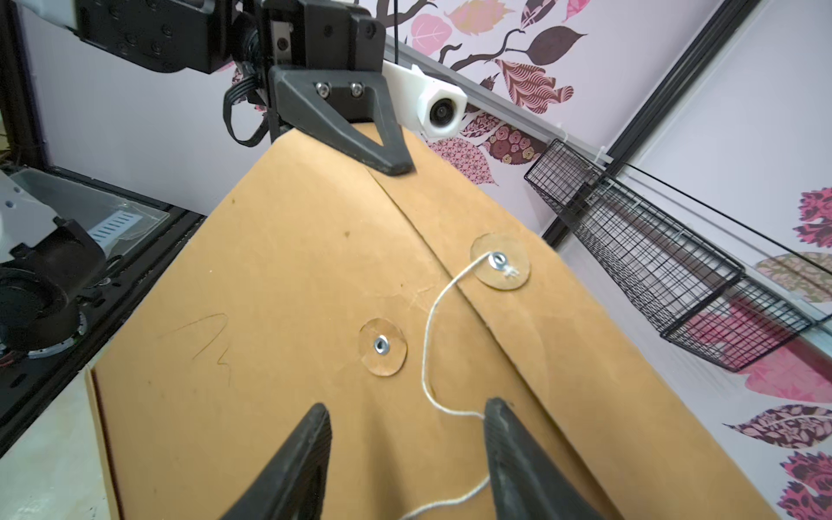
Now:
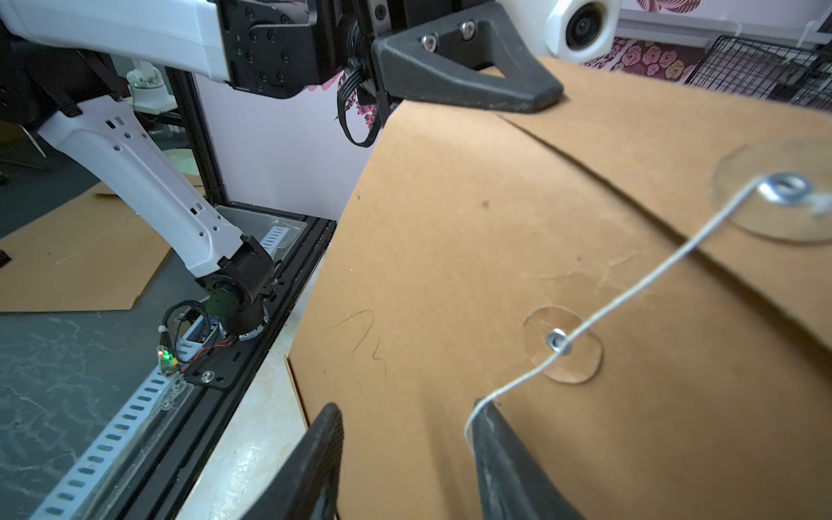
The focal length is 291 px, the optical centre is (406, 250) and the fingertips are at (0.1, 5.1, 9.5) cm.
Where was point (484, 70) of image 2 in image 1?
[363, 128]
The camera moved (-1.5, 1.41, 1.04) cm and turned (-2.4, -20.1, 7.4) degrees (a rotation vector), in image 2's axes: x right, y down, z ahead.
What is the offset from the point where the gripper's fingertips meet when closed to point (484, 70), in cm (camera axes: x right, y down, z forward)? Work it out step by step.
In image 1: (363, 128)
Lens distortion: small, but non-square pixels can throw off triangulation
Depth by eye ≈ 13.5 cm
Right of the camera ≈ 3.6 cm
Down from the camera ≈ -7.8 cm
From the fingertips = (right, down, depth) - fingertips = (3.6, -7.8, 13.5) - (0.1, 5.1, 9.5) = (3.5, -12.9, 4.0) cm
Is that point where the fingertips would close? no
